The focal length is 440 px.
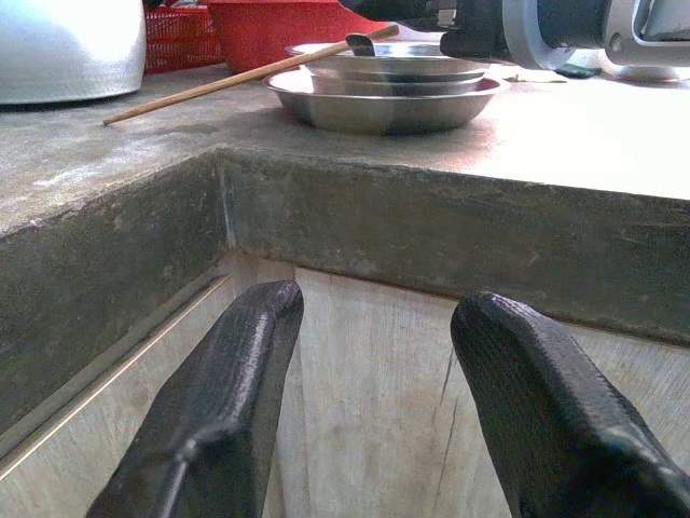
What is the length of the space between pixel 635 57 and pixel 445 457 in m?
0.322

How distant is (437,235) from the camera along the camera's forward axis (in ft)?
0.815

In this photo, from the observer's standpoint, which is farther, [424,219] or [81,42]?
[81,42]

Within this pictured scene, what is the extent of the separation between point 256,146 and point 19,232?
0.139m

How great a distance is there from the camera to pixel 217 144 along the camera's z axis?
0.911 feet

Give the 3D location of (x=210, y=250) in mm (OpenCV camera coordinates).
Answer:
(-91, -5, 286)

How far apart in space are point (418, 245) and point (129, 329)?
165 mm

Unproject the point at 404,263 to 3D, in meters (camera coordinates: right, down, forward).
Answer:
(0.033, 0.003, 0.266)

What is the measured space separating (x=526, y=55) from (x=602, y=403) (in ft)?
0.675

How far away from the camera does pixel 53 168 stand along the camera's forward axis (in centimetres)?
23.4

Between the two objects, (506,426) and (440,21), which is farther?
(440,21)

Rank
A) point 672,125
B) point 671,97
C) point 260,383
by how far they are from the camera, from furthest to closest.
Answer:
point 671,97 > point 672,125 > point 260,383

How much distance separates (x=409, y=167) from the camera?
23.8 cm

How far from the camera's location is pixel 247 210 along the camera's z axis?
0.286 metres

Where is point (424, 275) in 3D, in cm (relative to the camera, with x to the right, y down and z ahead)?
(4.5, 1.0, 26.5)

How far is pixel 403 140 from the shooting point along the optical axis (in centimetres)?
28.6

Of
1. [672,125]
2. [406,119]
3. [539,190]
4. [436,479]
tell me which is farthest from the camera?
[436,479]

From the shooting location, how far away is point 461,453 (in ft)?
1.193

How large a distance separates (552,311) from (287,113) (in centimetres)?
25.4

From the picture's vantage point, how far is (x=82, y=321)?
0.660 feet

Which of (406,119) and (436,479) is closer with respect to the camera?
(406,119)

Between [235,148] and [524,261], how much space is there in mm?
184

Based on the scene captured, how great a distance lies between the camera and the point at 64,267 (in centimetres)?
18.7
